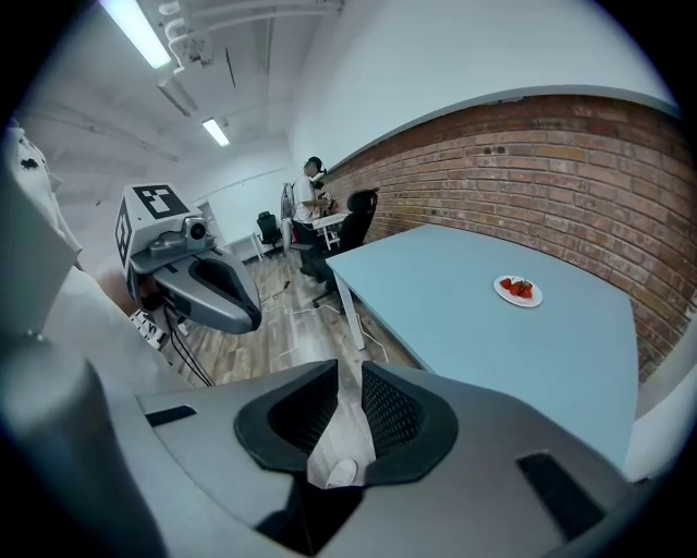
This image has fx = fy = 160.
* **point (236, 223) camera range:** 338.4 cm.
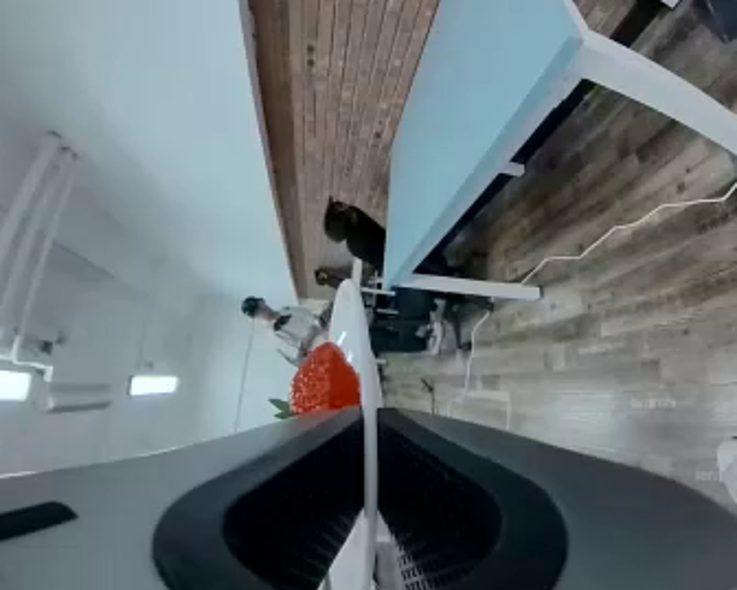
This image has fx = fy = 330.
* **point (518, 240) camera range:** 159.3 cm.
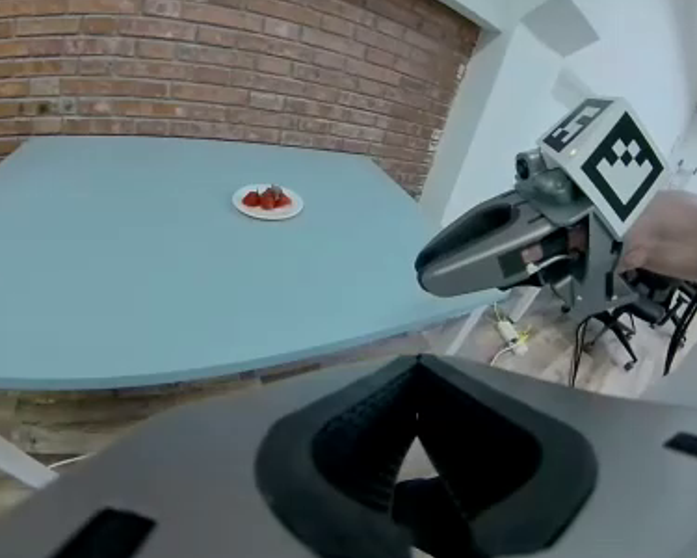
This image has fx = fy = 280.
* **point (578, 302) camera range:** 17.7 cm.
